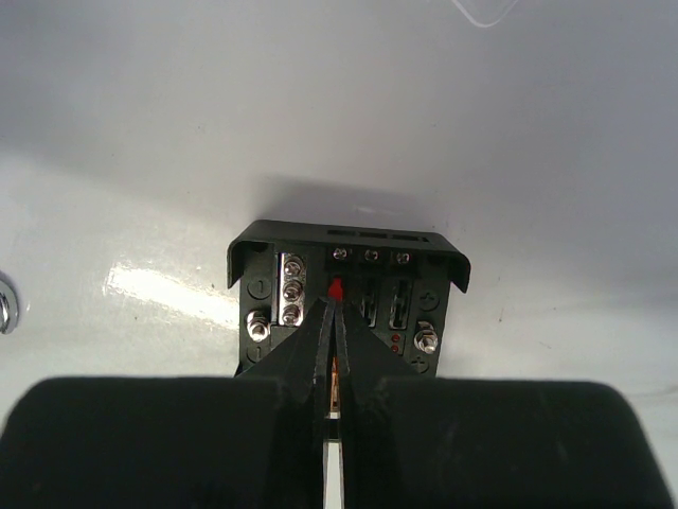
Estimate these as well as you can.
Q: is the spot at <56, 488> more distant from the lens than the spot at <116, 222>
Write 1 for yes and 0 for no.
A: 0
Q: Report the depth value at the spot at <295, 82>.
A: 0.160m
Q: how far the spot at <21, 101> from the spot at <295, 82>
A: 0.108m
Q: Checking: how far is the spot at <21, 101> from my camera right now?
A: 0.162m
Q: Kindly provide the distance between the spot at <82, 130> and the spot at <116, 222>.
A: 0.038m
